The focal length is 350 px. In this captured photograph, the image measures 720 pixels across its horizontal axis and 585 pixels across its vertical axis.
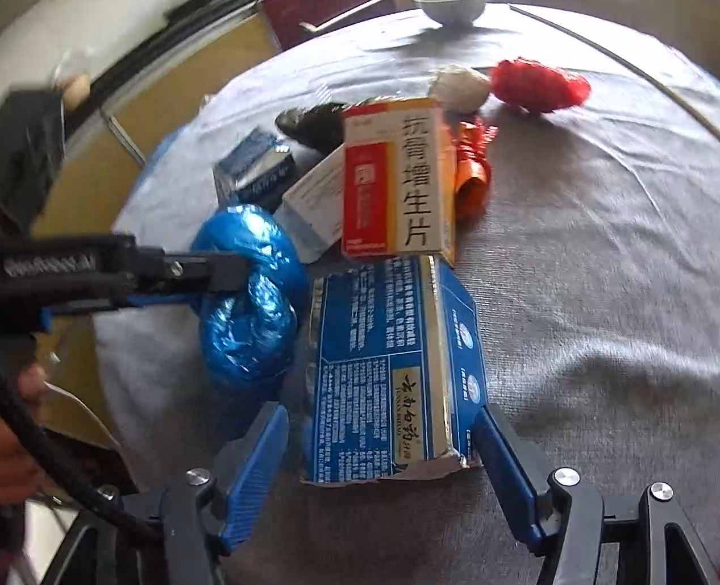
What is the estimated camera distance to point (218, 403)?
0.187 meters

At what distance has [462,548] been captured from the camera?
0.113m

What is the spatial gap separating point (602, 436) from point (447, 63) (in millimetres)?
393

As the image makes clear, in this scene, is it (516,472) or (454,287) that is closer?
(516,472)

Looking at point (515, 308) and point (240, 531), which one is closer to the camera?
point (240, 531)

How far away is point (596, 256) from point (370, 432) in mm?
155

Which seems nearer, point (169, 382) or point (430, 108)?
point (430, 108)

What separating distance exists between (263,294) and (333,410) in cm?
7.0

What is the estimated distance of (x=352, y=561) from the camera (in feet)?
0.404

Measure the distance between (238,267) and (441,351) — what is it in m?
0.104

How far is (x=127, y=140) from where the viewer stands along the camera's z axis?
1.622ft

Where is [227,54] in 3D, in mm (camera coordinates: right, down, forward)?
(-290, -516, 587)

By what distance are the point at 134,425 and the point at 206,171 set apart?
0.897ft

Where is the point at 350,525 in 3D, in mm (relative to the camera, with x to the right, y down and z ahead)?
(-6, 105, 133)

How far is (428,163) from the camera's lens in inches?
5.84

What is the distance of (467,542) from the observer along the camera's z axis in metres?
0.114

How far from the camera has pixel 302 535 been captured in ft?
0.446

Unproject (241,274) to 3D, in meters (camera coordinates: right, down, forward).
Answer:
(-0.058, -0.009, 0.165)

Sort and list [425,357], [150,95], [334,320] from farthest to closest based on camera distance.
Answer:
1. [150,95]
2. [334,320]
3. [425,357]

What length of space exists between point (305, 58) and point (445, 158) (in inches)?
19.00

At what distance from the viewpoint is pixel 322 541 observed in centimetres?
13.2

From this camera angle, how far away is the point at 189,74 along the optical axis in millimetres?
541

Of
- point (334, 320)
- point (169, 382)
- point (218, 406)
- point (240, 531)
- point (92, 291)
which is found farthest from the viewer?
point (169, 382)
